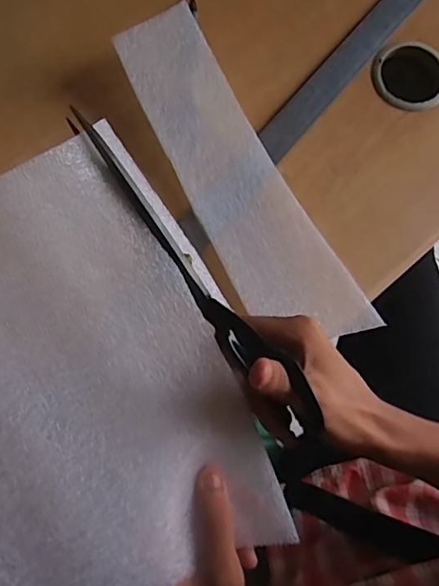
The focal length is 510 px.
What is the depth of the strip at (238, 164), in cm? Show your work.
Endpoints: (138, 23), (335, 341)
Physical span ≈ 29.7 cm
Span in the image = √((335 - 138)² + (341 - 23)²) = 374 px
Distance = focal length · physical span / span in the image = 510 · 29.7 / 374 = 40.5 cm
